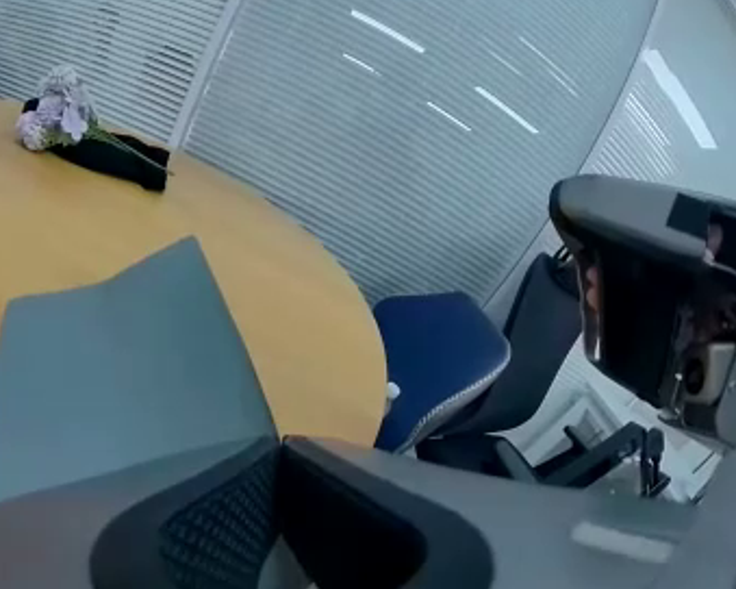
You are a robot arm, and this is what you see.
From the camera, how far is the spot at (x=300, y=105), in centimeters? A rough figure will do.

79 cm

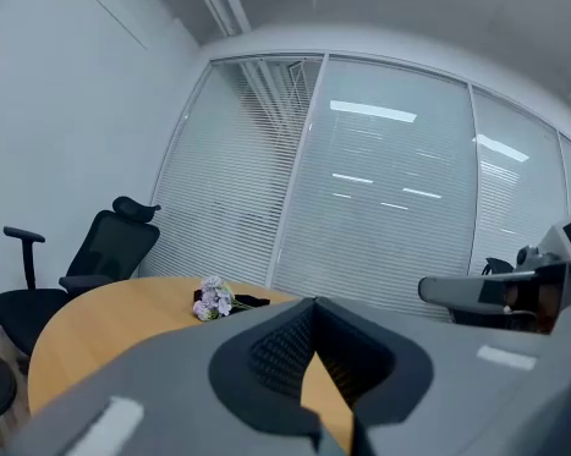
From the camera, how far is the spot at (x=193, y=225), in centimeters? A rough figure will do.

120 cm

